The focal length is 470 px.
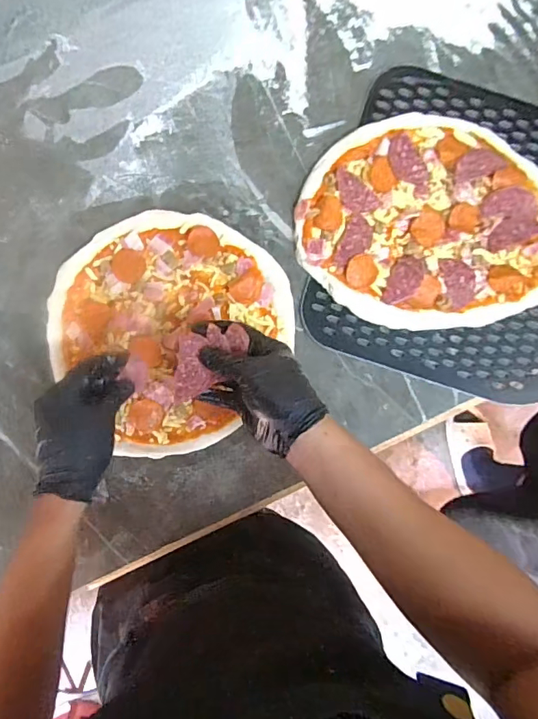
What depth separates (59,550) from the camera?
35.6 cm

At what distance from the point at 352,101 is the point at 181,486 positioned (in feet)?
1.653

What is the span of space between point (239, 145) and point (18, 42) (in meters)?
0.293

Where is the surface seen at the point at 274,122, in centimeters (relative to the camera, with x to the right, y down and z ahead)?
(-0.5, -27.4, 61.1)

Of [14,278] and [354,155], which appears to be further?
[354,155]

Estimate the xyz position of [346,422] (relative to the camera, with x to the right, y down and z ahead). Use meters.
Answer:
(0.084, 0.082, 0.581)

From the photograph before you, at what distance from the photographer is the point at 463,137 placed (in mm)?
644

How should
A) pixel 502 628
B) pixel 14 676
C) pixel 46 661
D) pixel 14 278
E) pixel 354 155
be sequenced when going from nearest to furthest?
pixel 14 676 → pixel 46 661 → pixel 502 628 → pixel 14 278 → pixel 354 155

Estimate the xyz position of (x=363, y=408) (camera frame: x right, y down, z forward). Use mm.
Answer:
(104, 65, 588)

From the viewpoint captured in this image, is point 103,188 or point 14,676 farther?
point 103,188

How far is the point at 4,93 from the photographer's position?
0.549 meters

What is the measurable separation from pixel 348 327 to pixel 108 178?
0.337 metres

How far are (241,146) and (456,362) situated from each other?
1.188 ft

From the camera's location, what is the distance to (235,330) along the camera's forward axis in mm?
469

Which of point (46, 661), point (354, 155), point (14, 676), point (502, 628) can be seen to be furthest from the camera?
point (354, 155)

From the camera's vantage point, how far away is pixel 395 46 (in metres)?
0.659

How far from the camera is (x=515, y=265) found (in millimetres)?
633

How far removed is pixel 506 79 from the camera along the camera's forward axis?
2.234ft

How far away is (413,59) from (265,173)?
226mm

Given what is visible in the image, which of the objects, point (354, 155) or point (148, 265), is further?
point (354, 155)

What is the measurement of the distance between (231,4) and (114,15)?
0.460 feet

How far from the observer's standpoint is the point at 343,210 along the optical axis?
1.969ft

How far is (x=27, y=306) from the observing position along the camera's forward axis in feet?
1.696
